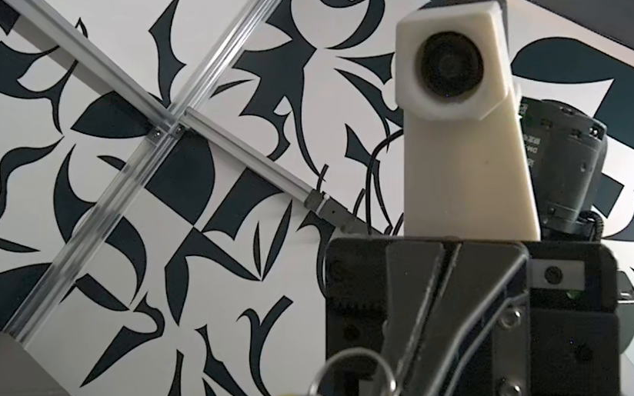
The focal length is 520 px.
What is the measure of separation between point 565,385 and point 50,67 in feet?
2.605

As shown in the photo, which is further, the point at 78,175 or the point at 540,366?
the point at 78,175

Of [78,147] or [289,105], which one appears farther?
[289,105]

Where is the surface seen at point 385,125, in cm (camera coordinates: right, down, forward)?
(12.9, -12.3, 91.3)

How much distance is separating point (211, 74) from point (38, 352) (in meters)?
0.546

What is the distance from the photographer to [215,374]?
86.2 cm

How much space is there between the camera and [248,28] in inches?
40.40

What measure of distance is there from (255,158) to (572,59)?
58.5 cm

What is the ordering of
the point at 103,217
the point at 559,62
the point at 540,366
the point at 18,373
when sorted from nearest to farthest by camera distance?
the point at 540,366, the point at 18,373, the point at 559,62, the point at 103,217

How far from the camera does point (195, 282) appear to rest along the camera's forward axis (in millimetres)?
917

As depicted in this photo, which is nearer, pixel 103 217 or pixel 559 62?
pixel 559 62

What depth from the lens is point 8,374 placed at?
789mm

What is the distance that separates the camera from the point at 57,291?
0.956 m

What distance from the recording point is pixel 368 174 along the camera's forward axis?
873 mm

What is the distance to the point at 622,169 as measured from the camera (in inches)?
31.16

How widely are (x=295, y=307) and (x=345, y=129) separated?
0.997 feet

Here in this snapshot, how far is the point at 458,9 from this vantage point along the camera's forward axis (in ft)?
0.480

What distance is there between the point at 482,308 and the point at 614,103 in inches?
33.64

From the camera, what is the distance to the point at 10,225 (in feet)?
2.795

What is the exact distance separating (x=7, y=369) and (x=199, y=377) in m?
0.265

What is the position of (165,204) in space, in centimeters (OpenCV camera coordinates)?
(-26.7, 1.0, 97.6)

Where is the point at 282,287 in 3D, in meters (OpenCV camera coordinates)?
(-0.049, 0.139, 0.876)

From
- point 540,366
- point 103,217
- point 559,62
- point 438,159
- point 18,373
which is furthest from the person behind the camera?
point 103,217
